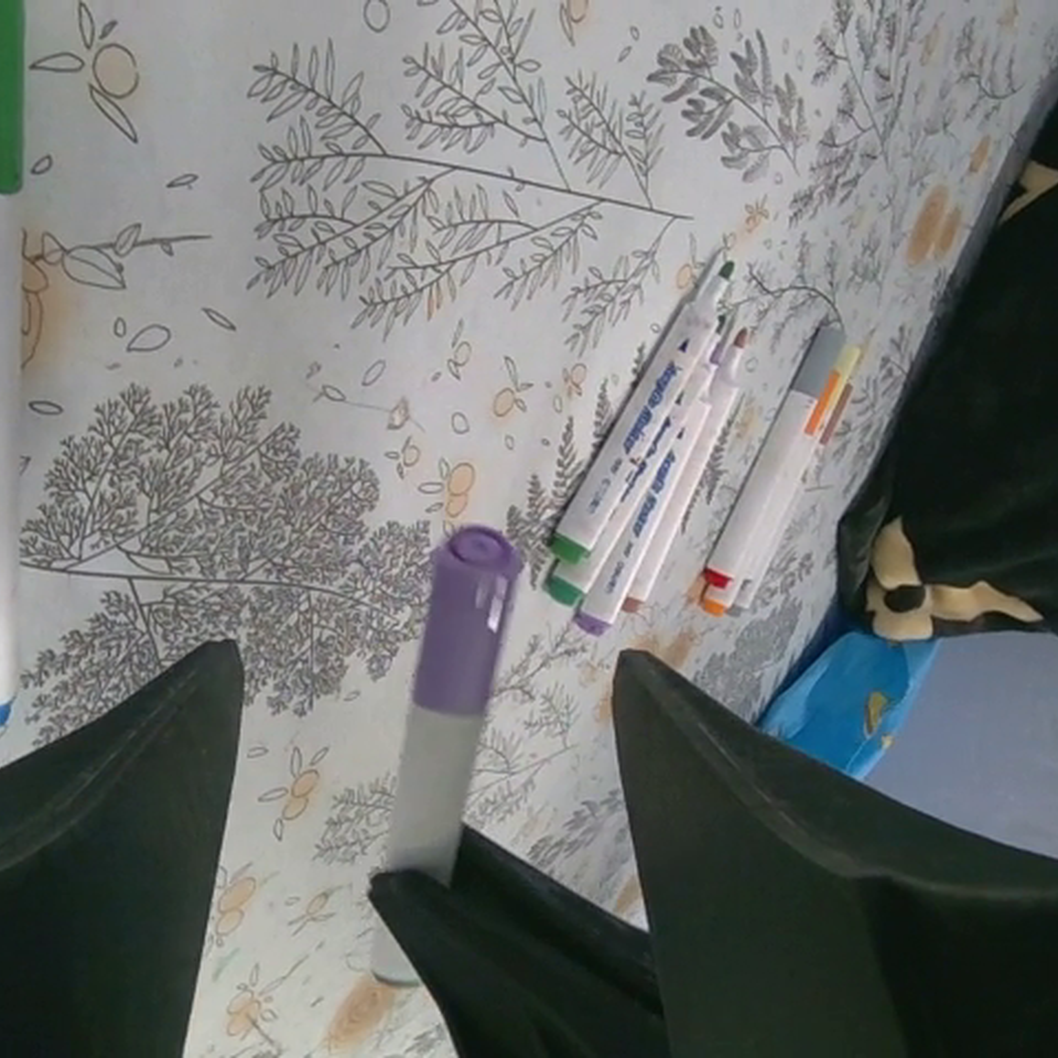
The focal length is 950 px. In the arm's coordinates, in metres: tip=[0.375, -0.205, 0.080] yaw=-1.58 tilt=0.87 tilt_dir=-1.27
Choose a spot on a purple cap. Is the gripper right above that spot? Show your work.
Purple cap: pixel (477, 560)
Going straight down, the gripper lands at: (432, 659)
Gap right in the picture ≈ 0.005 m
Gap up in the picture ≈ 0.020 m
Picture right, in the arm's axes = (cos(yaw), sin(yaw)) = (cos(-1.58), sin(-1.58)) = (-0.009, -1.000)
Picture up, in the arm's axes = (-sin(yaw), cos(yaw)) = (1.000, -0.009)
Move = gap right × picture right + gap up × picture up = 0.005 × (-0.009, -1.000) + 0.020 × (1.000, -0.009) = (0.020, -0.005) m
Goal = tip + move = (0.375, -0.205) + (0.020, -0.005) = (0.395, -0.210) m
Length of the move = √(0.020² + (-0.005)²) = 0.021 m
Lined up (within 0.02 m)? 0.021 ≥ 0.02, so no
